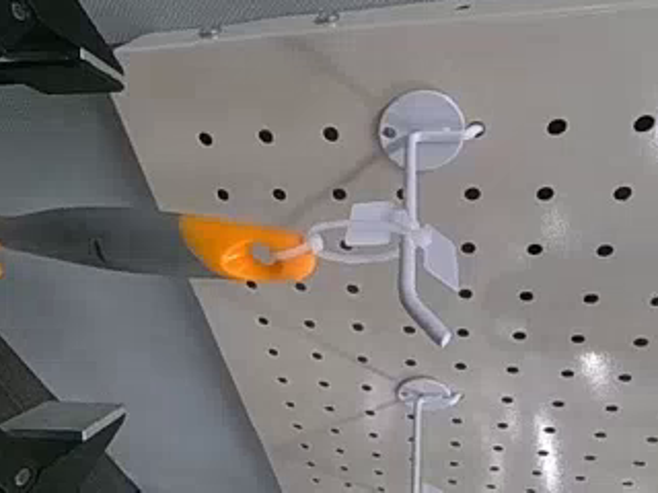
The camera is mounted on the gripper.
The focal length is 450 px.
est. distance the point at column 371, row 446 to the point at column 251, row 463 (inches) = 7.9
depth of the point at column 155, row 159 (inches) = 8.3
Distance (the point at column 155, row 159, the point at column 463, row 235) (inches) = 5.8
further back: the point at column 611, row 469 or the point at column 251, row 463 = point at column 251, row 463
farthest of the point at column 634, row 107 and the point at column 463, row 235 = point at column 463, row 235
